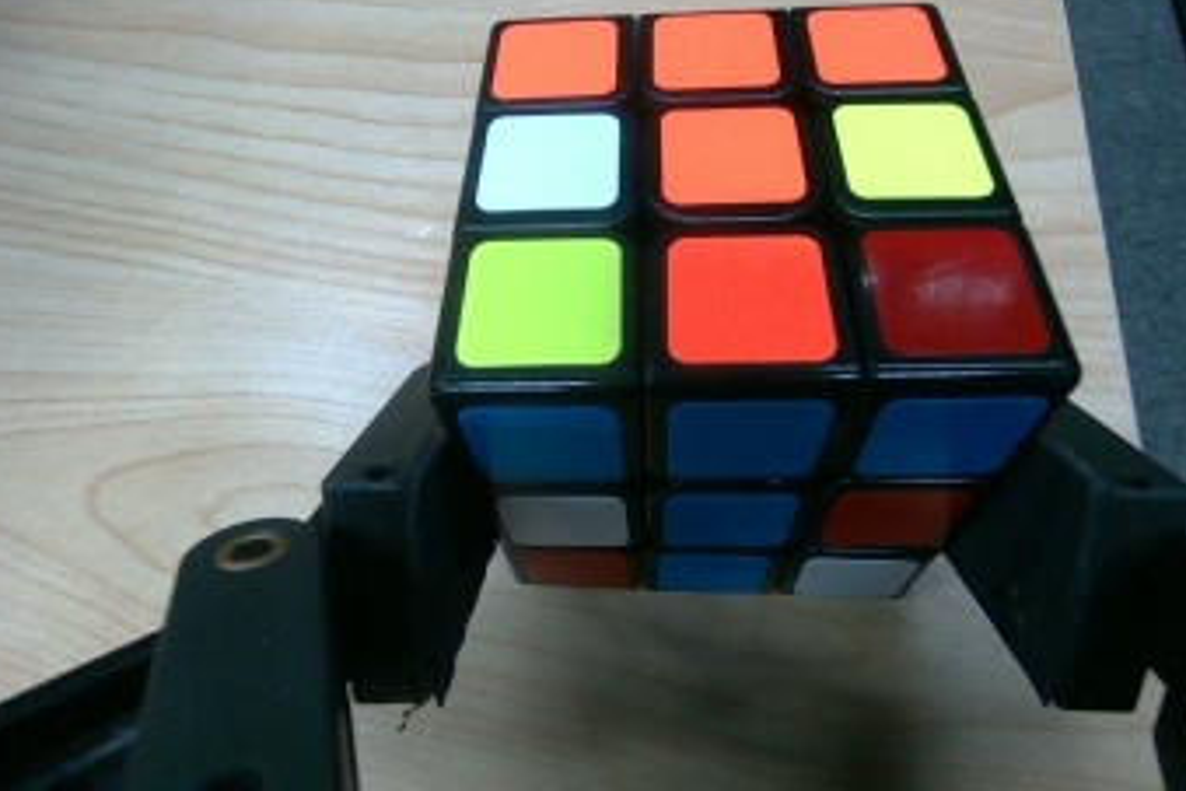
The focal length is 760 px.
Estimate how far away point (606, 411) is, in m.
0.061
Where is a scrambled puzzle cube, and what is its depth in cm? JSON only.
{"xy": [739, 302], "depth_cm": 6.2}
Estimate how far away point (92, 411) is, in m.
0.134
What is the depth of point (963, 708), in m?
0.106
